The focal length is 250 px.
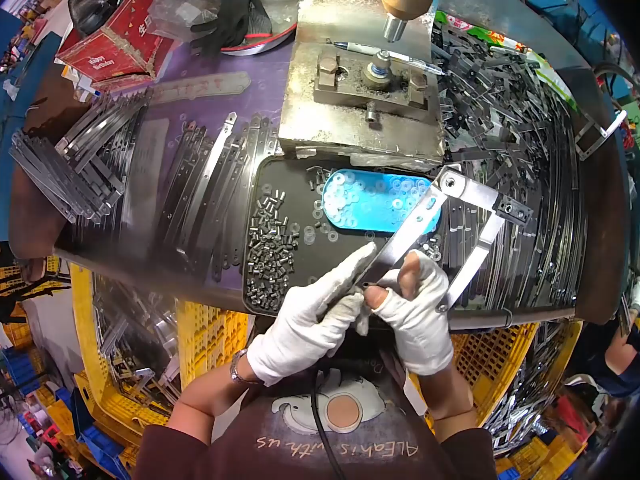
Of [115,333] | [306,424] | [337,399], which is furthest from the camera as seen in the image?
[115,333]

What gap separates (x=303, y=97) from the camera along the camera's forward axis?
22.7cm

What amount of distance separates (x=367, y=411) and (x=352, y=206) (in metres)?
0.244

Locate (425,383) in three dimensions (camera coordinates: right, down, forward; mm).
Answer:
(143, 188, 264)

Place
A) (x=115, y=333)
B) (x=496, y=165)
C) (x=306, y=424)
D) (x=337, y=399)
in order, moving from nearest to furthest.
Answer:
(x=306, y=424) < (x=337, y=399) < (x=496, y=165) < (x=115, y=333)

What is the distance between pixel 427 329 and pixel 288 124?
23.4 centimetres

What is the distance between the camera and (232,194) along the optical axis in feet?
1.154

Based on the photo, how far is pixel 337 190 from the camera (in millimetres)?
290

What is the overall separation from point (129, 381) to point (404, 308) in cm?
93.6

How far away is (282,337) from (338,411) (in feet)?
0.399

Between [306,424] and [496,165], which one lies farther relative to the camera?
[496,165]

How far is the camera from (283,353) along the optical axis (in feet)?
0.666

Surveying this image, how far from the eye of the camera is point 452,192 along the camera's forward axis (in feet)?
0.461

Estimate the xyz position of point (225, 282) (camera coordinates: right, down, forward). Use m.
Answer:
(-0.149, 0.069, 0.366)

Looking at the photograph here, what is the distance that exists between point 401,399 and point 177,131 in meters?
0.557

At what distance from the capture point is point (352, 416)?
8.61 inches

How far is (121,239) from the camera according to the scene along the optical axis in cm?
35.6

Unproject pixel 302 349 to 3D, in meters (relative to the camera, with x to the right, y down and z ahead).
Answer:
(-0.014, 0.095, 0.198)

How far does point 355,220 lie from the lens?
0.294 metres

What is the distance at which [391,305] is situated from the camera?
188 millimetres

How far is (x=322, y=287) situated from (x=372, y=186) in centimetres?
15.4

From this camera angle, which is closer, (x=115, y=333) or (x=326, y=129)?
(x=326, y=129)
